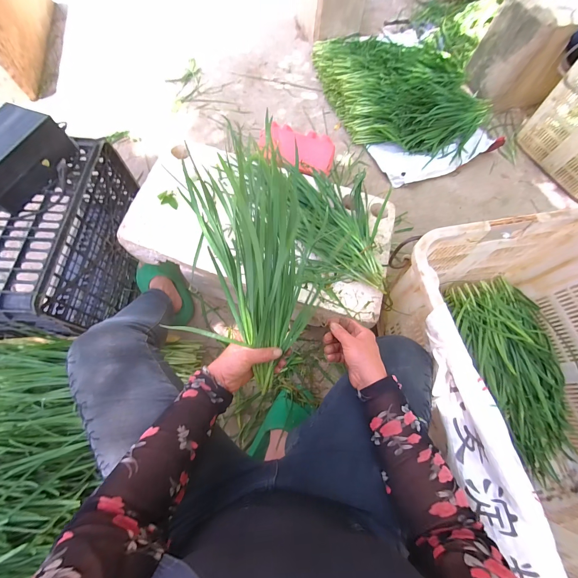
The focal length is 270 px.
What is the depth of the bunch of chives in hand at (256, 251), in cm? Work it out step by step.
Opposite edges: (228, 129), (307, 323)
Real size ≈ 31.4 cm
Size in pixels = √((307 - 228)² + (323 - 129)²) = 209 px
Depth = focal length · real size / size in pixels = 270 · 31.4 / 209 = 40.6 cm
